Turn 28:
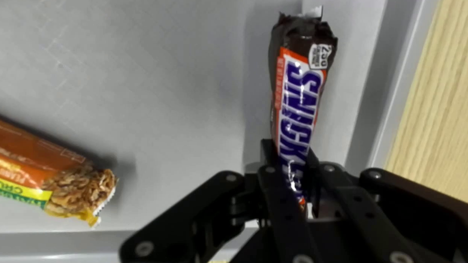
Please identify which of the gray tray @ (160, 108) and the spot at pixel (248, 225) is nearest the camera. the gray tray @ (160, 108)
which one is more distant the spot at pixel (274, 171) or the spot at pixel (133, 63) the spot at pixel (133, 63)
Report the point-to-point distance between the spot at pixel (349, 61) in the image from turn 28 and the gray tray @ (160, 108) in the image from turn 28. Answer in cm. 12.4 centimeters
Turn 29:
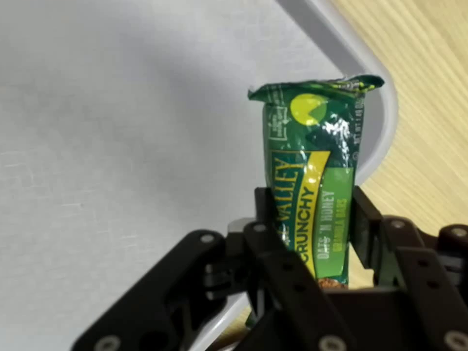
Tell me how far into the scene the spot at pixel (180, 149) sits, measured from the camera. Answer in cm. 25.2 centimeters
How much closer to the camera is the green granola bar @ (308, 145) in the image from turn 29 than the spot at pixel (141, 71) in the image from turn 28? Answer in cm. 2.6 centimeters
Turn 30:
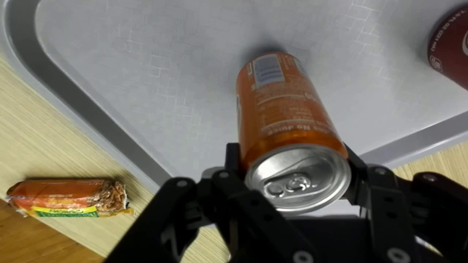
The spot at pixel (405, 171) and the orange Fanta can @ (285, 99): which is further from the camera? the spot at pixel (405, 171)
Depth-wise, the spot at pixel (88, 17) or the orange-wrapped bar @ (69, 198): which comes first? the spot at pixel (88, 17)
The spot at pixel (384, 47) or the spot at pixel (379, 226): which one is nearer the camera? the spot at pixel (379, 226)
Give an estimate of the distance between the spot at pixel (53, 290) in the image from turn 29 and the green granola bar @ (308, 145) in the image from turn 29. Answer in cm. 23.1 centimeters
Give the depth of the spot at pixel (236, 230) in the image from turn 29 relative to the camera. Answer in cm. 13.3 centimeters
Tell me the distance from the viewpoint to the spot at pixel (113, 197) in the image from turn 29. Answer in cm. 25.4 centimeters
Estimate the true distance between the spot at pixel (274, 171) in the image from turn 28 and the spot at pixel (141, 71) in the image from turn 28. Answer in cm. 10.1 centimeters
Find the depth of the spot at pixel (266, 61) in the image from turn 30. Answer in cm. 17.9 centimeters
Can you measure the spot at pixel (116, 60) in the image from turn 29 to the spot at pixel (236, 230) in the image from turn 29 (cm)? 14.8 centimeters
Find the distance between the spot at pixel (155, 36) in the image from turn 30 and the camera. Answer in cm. 20.8 centimeters
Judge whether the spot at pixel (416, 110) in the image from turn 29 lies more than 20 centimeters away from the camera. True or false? true
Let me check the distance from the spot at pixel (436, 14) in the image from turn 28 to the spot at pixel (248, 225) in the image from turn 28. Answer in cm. 19.3 centimeters
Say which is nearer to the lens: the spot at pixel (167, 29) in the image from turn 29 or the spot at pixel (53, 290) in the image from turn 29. the spot at pixel (167, 29) in the image from turn 29
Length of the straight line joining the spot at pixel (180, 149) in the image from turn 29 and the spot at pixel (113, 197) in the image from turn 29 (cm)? 5.8 centimeters
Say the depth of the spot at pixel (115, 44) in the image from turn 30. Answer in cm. 21.1 centimeters
